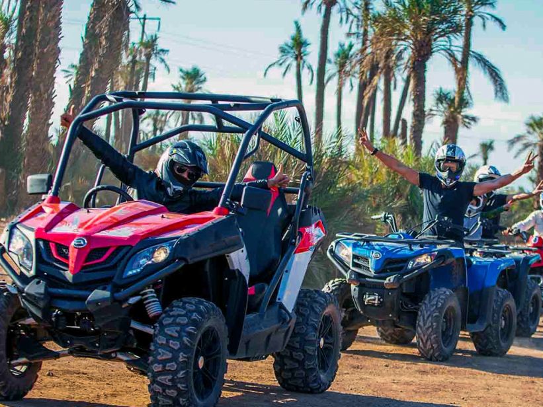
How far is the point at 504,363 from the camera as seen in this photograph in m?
11.2

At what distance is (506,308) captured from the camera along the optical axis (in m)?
11.9

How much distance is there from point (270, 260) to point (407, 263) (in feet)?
10.0

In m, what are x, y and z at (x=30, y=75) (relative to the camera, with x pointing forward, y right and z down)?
(26.04, -6.15, -3.26)

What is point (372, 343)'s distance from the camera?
12133 mm

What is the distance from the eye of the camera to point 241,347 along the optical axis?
6905mm

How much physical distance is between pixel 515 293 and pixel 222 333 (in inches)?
295

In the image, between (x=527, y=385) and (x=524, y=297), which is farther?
(x=524, y=297)

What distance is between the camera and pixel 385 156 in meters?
11.5

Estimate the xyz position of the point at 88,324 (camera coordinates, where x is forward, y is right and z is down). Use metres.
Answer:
(6.07, -1.09, 0.72)

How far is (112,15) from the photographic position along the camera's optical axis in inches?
881

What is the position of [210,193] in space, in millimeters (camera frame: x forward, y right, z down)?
(7536, -448, -71)

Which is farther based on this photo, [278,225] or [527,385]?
[527,385]

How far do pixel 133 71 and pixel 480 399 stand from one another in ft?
140

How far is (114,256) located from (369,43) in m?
24.8

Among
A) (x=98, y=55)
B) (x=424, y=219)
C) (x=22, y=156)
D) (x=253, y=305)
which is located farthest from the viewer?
(x=22, y=156)

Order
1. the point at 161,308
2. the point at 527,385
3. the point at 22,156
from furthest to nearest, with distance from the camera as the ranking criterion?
the point at 22,156 > the point at 527,385 > the point at 161,308

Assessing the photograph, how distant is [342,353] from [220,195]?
158 inches

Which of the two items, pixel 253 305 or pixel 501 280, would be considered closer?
pixel 253 305

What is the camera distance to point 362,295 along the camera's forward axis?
1050 centimetres

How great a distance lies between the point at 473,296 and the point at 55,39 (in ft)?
49.0

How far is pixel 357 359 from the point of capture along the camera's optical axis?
1058 cm

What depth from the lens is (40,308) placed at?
5.98 meters
